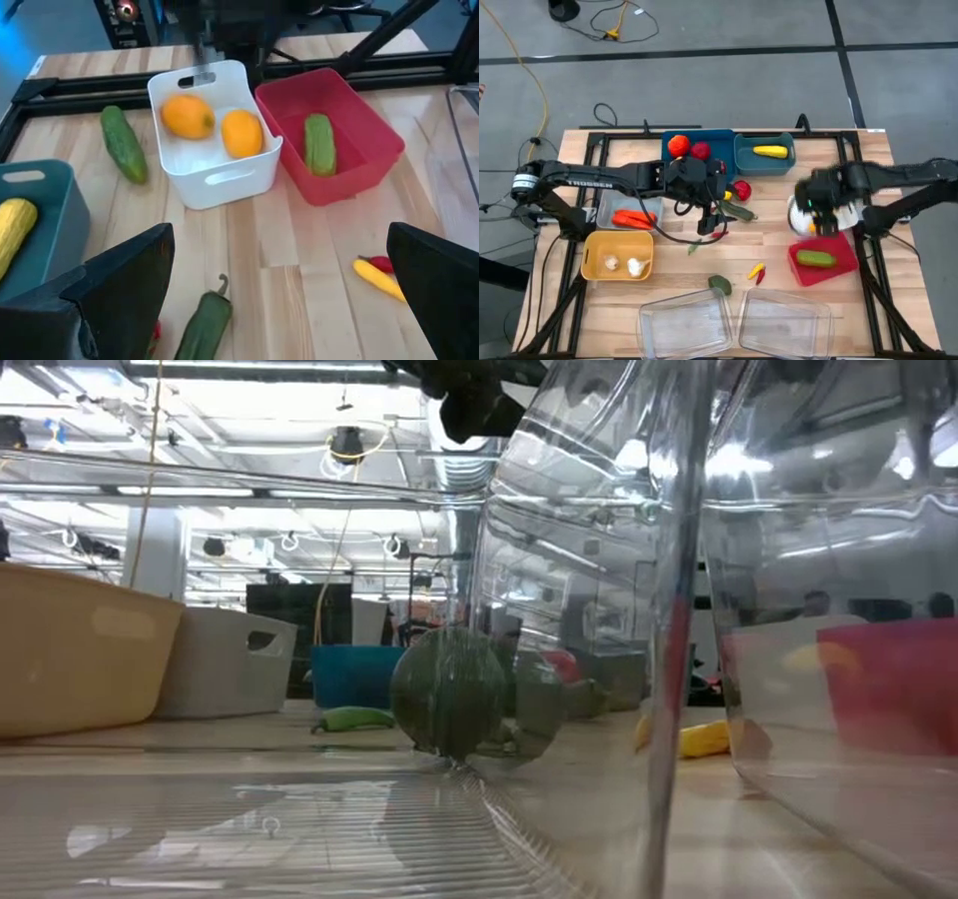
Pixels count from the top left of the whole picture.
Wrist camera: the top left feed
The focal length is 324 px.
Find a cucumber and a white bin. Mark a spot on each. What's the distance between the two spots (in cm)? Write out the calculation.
Cucumber: at (122, 143), depth ≈ 43.8 cm
White bin: at (213, 140), depth ≈ 47.6 cm
Difference in the image plane ≈ 12.1 cm
Depth difference = 47.6 - 43.8 = 3.8 cm
Straight-line distance = √(difference in the image plane² + depth difference²) = √(12.1² + 3.8²) = 12.7 cm
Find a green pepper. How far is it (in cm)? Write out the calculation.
Position in the image: (203, 325)
Edge pixels: (193, 314), (226, 328)
Size in pixels = √((226 - 193)² + (328 - 314)²) = 36 px
Physical size ≈ 3.4 cm
Distance from the camera = focal length × physical size / size in pixels = 324 × 3.4 / 36 = 30.6 cm
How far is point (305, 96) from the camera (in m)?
0.493
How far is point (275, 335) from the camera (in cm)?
31.7
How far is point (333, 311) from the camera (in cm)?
33.0
